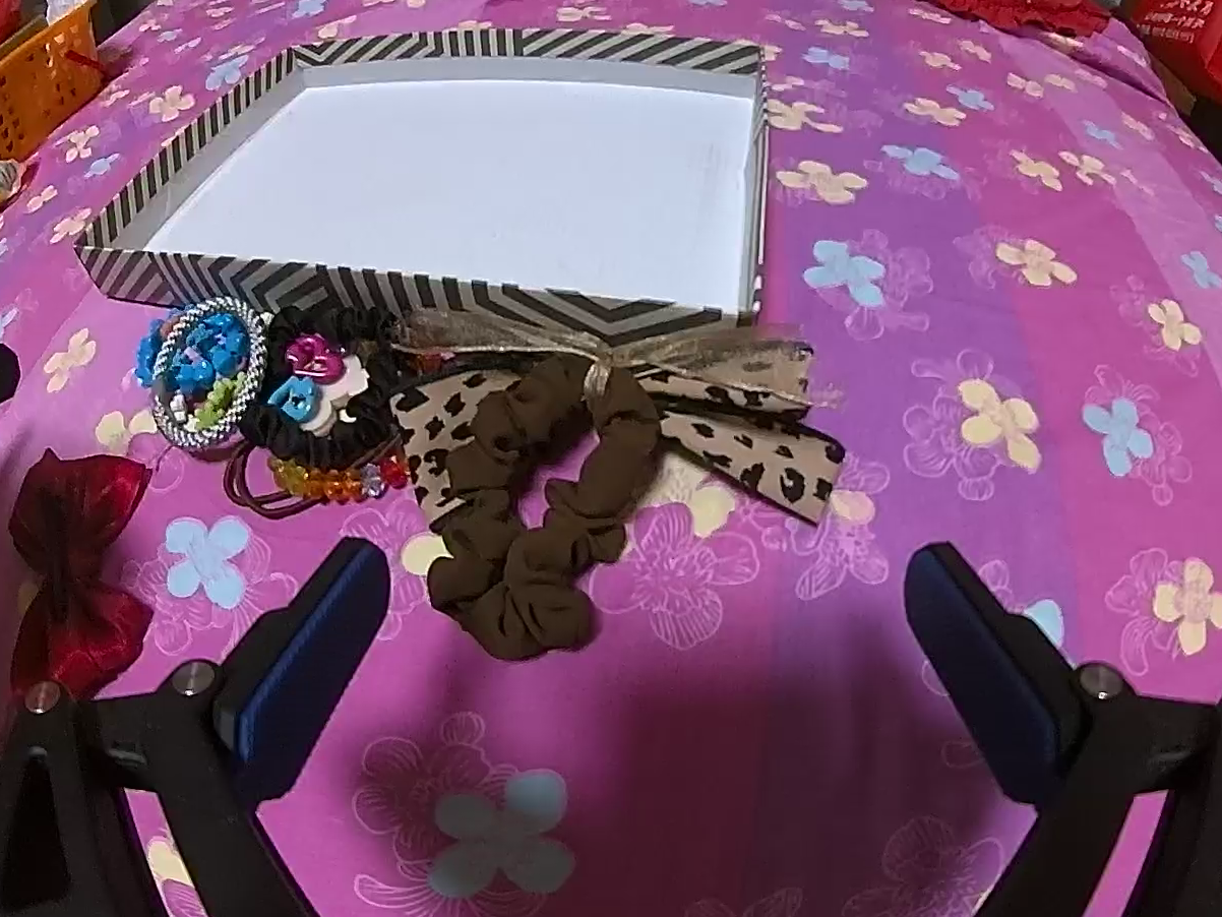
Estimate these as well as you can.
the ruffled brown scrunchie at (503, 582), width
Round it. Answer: around 0.05 m
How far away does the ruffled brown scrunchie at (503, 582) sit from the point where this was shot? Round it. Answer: around 0.15 m
